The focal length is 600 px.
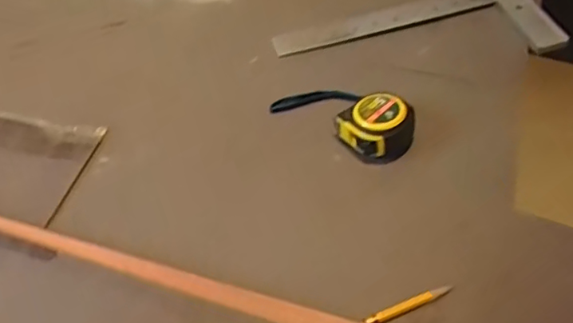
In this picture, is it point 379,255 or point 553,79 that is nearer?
point 379,255

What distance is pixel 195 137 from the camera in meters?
0.614

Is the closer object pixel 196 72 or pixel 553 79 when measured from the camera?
pixel 196 72

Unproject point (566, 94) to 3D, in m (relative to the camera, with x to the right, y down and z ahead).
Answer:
(0.524, -0.125, 1.119)

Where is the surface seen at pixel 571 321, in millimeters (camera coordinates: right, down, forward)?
(226, 126, 474)

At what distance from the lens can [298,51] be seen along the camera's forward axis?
70.4 cm

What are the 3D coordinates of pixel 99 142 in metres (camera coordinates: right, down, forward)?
(-0.189, -0.019, 0.602)

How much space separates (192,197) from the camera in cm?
58.5

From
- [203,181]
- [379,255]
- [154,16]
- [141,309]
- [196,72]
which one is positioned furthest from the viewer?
[154,16]

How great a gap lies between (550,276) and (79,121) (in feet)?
1.554

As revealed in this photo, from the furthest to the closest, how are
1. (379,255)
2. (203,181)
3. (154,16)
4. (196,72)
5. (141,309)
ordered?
(154,16) > (196,72) > (203,181) > (379,255) > (141,309)

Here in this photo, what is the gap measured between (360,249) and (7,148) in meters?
0.362

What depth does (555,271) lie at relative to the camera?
47.3 cm

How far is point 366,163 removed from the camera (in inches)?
22.70

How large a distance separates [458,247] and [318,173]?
0.487 ft

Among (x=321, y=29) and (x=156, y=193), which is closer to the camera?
(x=156, y=193)

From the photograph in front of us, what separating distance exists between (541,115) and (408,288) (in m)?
0.816

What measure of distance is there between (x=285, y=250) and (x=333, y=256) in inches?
1.83

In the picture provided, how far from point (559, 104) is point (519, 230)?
754 mm

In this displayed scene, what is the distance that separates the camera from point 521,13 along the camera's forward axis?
2.314 ft

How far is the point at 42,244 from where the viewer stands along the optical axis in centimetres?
49.8

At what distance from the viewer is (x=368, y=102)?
590 mm

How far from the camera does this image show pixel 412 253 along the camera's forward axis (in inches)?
20.66
